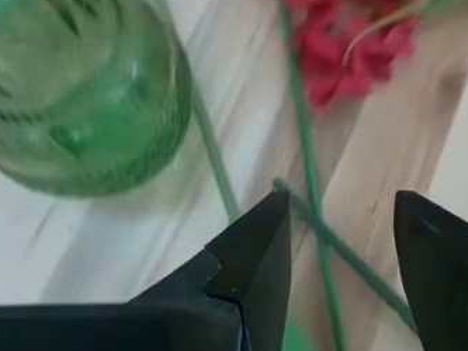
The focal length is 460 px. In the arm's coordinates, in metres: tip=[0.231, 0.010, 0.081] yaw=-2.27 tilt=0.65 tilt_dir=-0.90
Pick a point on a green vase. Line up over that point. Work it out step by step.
Green vase: pixel (58, 89)
Where the gripper would land: (294, 238)
Gap right in the picture ≈ -0.071 m
Gap up in the picture ≈ 0.030 m
Picture right, in the arm's axes = (cos(yaw), sin(yaw)) = (cos(-2.27), sin(-2.27)) = (-0.644, -0.765)
Picture up, in the arm's axes = (-sin(yaw), cos(yaw)) = (0.765, -0.644)
Move = gap right × picture right + gap up × picture up = -0.071 × (-0.644, -0.765) + 0.030 × (0.765, -0.644) = (0.069, 0.035) m
New position = tip + move = (0.231, 0.010) + (0.069, 0.035) = (0.300, 0.045) m
Distance to move = √(0.069² + 0.035²) = 0.077 m
Already lined up (within 0.02 m)? 0.077 ≥ 0.02, so no
